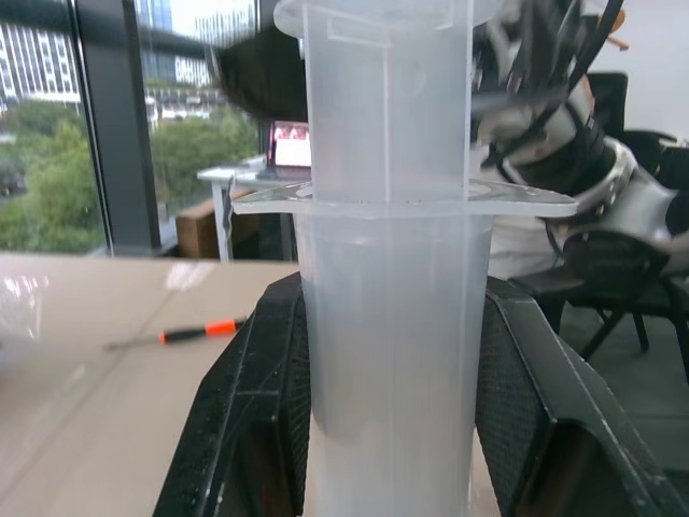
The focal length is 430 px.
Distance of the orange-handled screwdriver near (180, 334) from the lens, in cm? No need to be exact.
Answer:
Approximately 46 cm.
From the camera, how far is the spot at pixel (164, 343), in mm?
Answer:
Close to 454 mm.
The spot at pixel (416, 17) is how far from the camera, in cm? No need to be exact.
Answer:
7 cm or so.
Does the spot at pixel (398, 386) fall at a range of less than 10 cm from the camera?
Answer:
Yes
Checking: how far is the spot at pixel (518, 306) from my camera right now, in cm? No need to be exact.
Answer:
About 8 cm from the camera.
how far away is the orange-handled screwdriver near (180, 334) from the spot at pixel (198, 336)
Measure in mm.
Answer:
About 20 mm apart.
